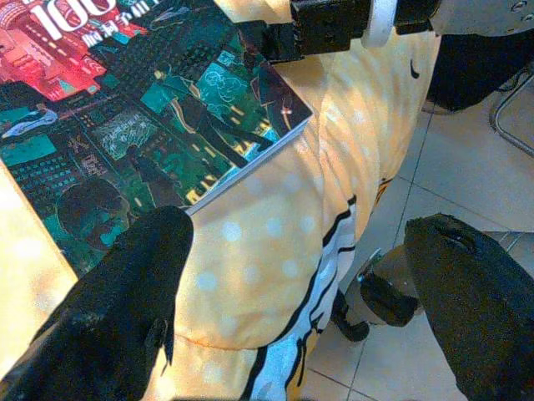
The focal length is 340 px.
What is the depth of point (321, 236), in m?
0.22
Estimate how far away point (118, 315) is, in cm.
6.1
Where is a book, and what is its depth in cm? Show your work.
Pixel: (139, 106)
Edges: (7, 165), (229, 20)
Apparent size = sqrt((229 - 7)^2 + (165 - 20)^2) = 265 px
Actual size: about 14.8 cm
Depth = focal length * actual size / apparent size = 340 * 14.8 / 265 = 19.0 cm
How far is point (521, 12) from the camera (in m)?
0.15
